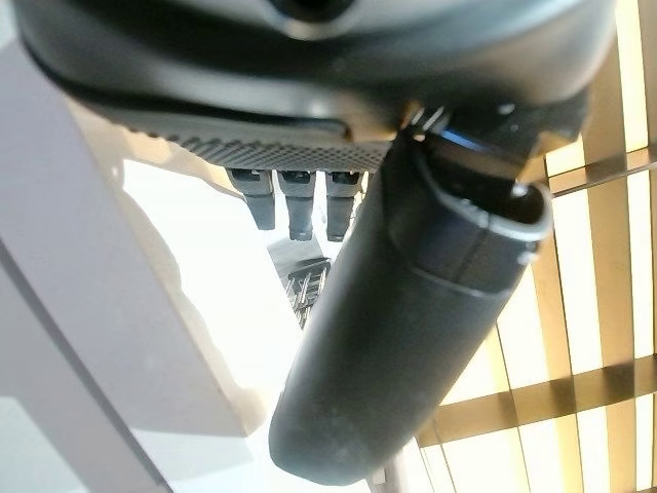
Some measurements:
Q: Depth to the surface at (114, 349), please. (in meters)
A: approx. 0.089 meters
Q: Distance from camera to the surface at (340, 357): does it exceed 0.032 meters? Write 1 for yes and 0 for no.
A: 1
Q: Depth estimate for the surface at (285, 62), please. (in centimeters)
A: approx. 4.3 centimeters
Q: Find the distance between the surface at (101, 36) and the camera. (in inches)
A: approx. 1.5 inches
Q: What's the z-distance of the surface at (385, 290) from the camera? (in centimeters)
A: approx. 6.1 centimeters
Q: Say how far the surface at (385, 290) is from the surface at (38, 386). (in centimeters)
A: approx. 10.1 centimeters
